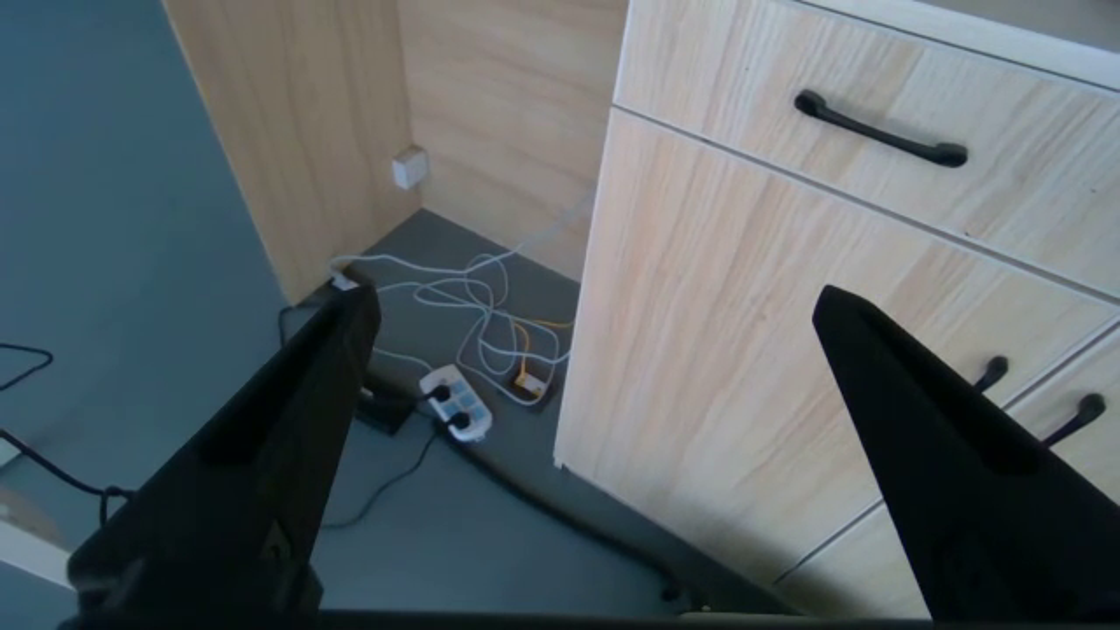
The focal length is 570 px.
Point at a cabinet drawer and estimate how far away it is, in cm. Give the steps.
Position in the image: (721, 58)
Edges: (858, 196), (913, 39)
Size in the image = √((913 - 858)² + (196 - 39)²) = 166 px
Physical size ≈ 12.2 cm
Distance = focal length × physical size / size in the image = 570 × 12.2 / 166 = 41.9 cm
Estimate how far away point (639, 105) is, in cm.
52.5
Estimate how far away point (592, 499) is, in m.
1.07
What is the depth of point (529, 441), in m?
1.13
